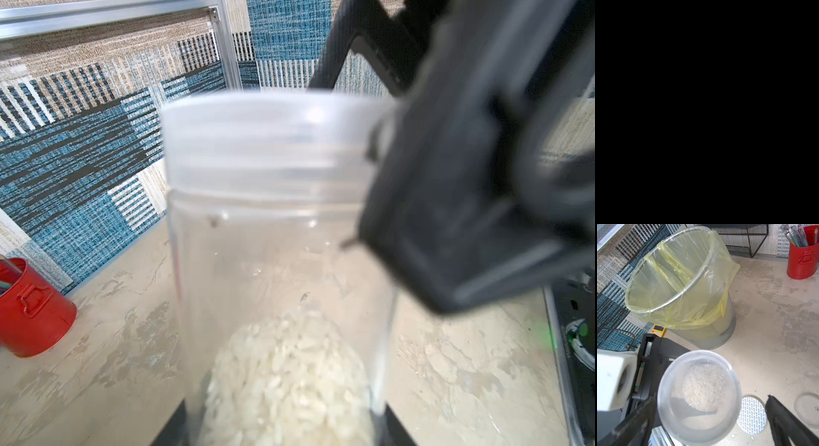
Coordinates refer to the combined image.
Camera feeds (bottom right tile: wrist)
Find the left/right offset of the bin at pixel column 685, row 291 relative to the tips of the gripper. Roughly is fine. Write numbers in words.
Five centimetres to the left
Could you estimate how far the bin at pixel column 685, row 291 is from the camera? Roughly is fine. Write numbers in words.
Twenty-three centimetres
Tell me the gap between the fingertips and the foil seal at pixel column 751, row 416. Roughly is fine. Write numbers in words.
Thirty-one centimetres
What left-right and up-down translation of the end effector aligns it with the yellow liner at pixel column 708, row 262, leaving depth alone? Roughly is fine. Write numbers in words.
One centimetre to the left, then nine centimetres up
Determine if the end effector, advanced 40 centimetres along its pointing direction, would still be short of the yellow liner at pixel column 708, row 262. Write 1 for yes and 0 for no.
0
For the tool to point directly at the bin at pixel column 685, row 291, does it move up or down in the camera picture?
Up
